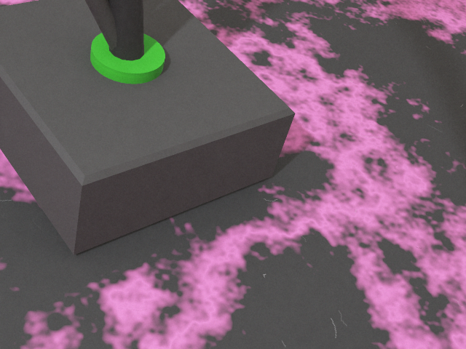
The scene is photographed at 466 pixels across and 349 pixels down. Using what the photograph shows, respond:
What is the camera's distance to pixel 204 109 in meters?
0.273

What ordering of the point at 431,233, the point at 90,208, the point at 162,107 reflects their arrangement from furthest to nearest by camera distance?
1. the point at 431,233
2. the point at 162,107
3. the point at 90,208

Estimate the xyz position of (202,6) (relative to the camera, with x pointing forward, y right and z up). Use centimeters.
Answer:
(40.1, -1.7, 9.3)

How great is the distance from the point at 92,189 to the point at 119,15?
0.067 metres

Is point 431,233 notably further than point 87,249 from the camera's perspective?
Yes

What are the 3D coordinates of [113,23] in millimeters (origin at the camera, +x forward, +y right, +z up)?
(266, -44, 56)

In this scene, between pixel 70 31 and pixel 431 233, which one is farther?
pixel 431 233

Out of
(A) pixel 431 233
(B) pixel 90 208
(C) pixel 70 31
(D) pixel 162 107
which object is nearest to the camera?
(B) pixel 90 208

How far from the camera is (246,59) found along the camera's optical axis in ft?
1.228

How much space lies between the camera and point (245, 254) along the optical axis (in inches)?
11.02

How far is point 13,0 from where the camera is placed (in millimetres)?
365

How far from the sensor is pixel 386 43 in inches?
16.46

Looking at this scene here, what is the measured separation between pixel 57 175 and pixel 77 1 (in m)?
0.094

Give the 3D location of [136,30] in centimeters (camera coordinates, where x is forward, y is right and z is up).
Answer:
(26.9, -3.6, 5.4)

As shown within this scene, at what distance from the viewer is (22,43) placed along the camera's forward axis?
277mm

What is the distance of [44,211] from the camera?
0.270m

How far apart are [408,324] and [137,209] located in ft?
0.364

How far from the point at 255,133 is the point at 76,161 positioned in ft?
0.243

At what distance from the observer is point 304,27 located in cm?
41.0

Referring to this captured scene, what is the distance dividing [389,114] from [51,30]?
17.5 centimetres

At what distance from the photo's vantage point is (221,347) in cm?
24.8

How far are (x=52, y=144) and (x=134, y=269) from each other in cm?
5.5
